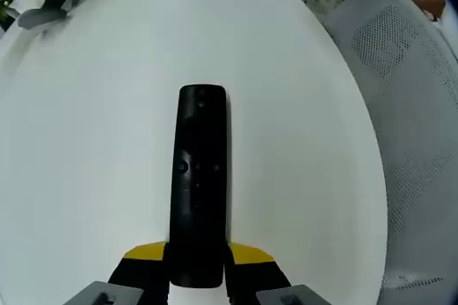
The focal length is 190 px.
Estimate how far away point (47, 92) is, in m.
0.176
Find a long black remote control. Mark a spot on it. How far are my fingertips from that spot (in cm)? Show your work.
Where the fingertips would meet: at (198, 221), depth ≈ 12.4 cm
Long black remote control: at (196, 250), depth ≈ 10.7 cm
Forward = object depth - fingertip depth = 10.7 - 12.4 = -1.7 cm
Right of the fingertips ≈ -0.1 cm
Down from the fingertips ≈ 1.3 cm
Distance = √(forward² + right² + down²) = √((-1.7)² + (-0.1)² + 1.3²) = 2.1 cm
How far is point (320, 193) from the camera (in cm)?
13.3
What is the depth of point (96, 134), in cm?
15.5
